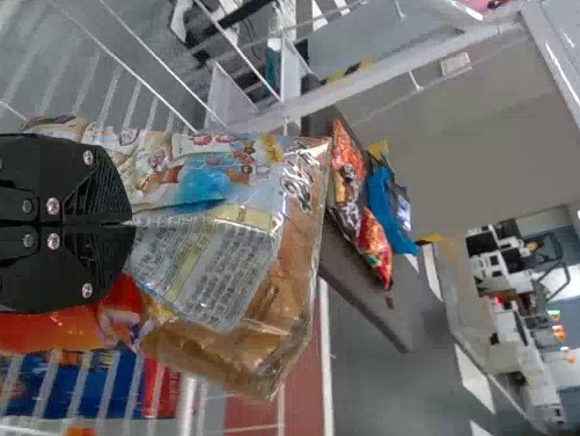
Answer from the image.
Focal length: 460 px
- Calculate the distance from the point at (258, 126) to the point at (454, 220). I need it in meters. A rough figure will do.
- 1.93 meters.
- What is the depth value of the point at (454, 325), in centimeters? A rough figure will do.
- 549 centimeters.
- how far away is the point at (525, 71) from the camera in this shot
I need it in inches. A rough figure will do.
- 69 inches.
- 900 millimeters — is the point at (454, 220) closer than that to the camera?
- No.
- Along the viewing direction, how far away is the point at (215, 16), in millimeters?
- 2652 millimeters.
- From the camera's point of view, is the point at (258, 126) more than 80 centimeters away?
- No.
